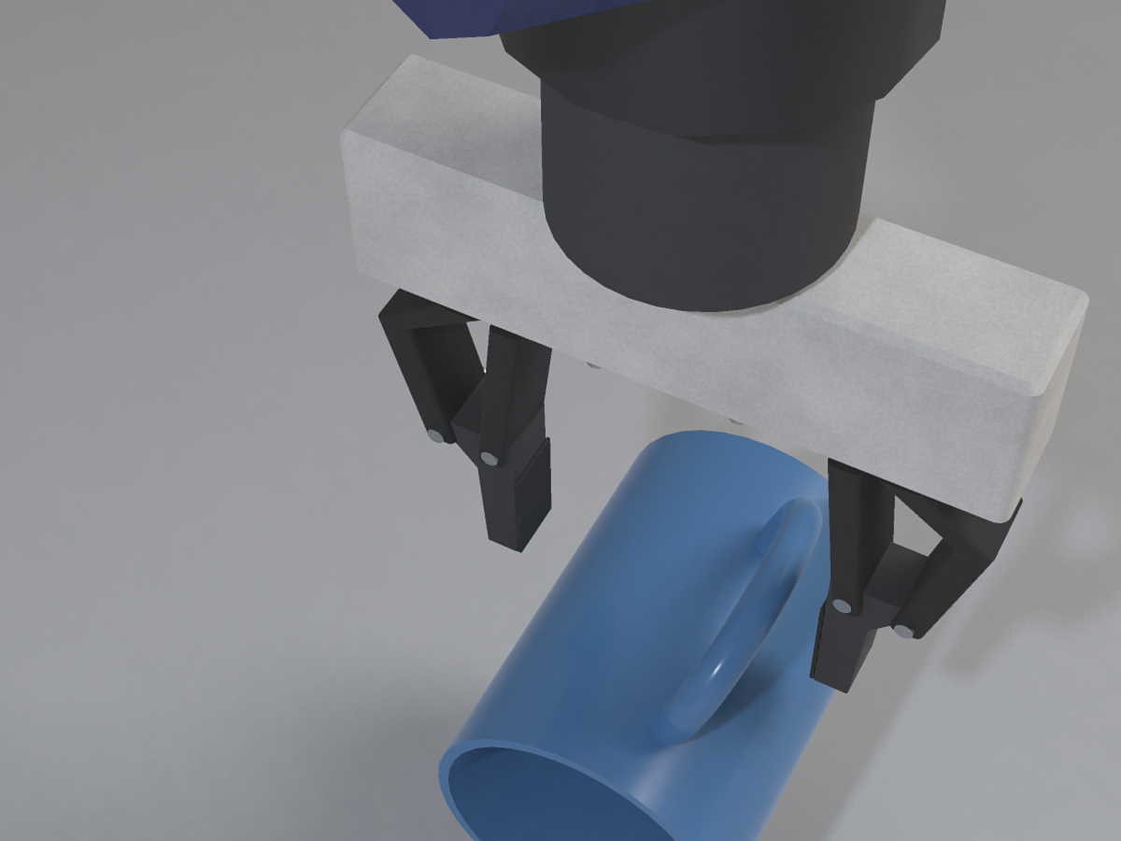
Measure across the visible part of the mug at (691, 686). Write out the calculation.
True span ≈ 7.8 cm
Edges: (548, 593), (800, 757)
Span in pixels = √((800 - 548)² + (757 - 593)²) = 301 px
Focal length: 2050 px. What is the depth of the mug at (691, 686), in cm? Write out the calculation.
Depth = focal length × true span / span in pixels = 2050 × 7.8 / 301 = 53.1 cm
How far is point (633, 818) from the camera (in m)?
0.563
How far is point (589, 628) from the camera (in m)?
0.515
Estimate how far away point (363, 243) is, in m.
0.450
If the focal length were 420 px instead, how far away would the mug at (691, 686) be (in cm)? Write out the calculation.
Depth = focal length × true span / span in pixels = 420 × 7.8 / 301 = 10.9 cm
